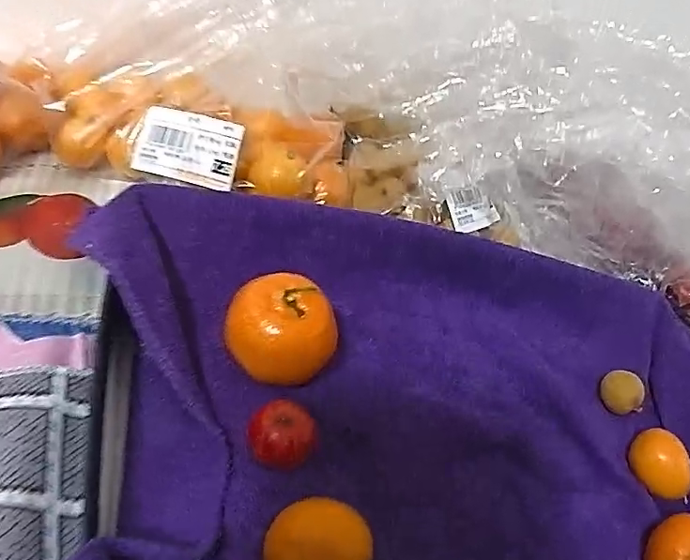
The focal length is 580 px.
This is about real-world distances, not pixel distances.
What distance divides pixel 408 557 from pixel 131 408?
0.372 ft

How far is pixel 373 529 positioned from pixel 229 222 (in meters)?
0.142

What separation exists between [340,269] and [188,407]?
10.8 cm

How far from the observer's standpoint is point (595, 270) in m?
0.324

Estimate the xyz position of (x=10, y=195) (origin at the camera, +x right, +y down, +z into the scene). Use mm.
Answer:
(-170, -55, 267)

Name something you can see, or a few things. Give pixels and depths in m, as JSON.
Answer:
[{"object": "purple towel", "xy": [483, 385], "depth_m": 0.268}, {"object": "stemmed mandarin", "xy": [282, 325], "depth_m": 0.207}, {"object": "orange", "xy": [316, 549], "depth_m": 0.155}, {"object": "small red fruit", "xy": [282, 433], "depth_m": 0.191}]

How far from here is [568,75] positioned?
0.301 meters

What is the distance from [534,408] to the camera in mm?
268

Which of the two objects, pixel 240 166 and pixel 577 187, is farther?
pixel 577 187

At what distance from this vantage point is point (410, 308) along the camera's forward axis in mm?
287

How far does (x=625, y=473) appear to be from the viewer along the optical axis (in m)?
0.256

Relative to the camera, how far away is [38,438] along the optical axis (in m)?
0.174

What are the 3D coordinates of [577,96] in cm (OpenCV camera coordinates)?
(13.1, -11.3, 30.3)

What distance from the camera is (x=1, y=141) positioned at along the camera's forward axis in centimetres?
28.1

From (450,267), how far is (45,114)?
0.236 meters

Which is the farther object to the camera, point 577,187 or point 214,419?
point 577,187

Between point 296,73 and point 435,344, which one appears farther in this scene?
point 296,73

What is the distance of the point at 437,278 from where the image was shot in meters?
0.293
